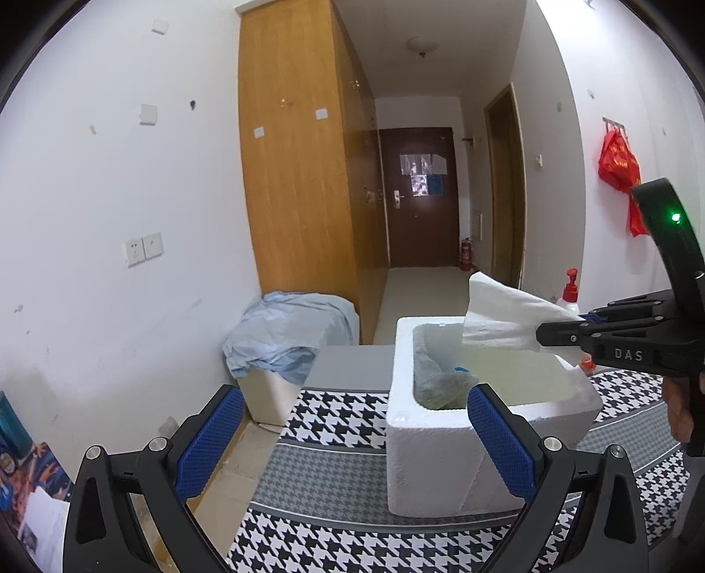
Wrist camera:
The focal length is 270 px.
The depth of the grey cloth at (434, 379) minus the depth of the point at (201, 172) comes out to -28.3 inches.
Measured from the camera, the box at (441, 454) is 6.6 inches away.
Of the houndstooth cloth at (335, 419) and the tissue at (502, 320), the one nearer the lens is the tissue.
